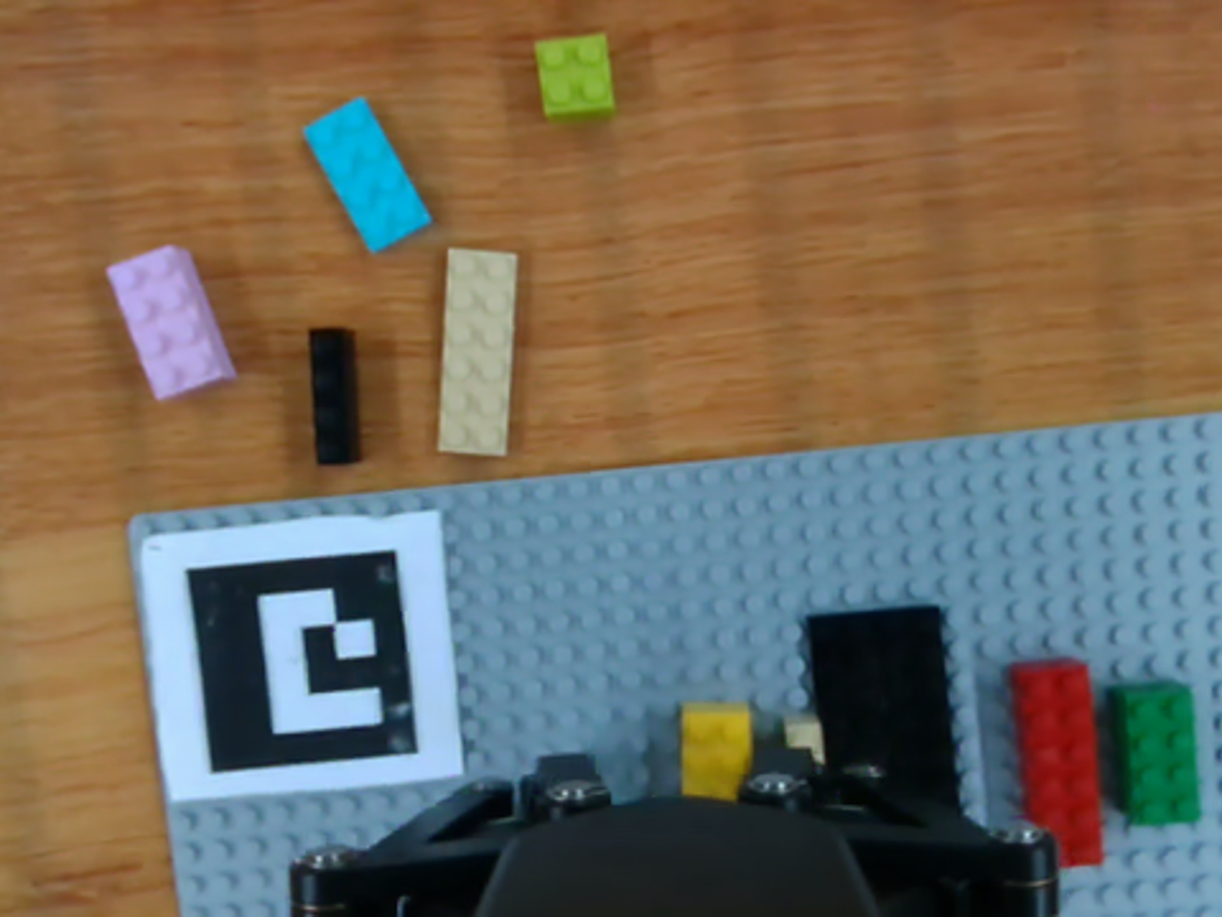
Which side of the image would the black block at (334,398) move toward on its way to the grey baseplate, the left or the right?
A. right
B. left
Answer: A.
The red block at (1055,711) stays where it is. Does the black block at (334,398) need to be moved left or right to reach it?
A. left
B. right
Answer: B.
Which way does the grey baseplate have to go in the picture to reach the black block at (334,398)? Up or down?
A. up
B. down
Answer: A.
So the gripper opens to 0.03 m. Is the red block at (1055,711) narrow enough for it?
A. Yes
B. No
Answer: A.
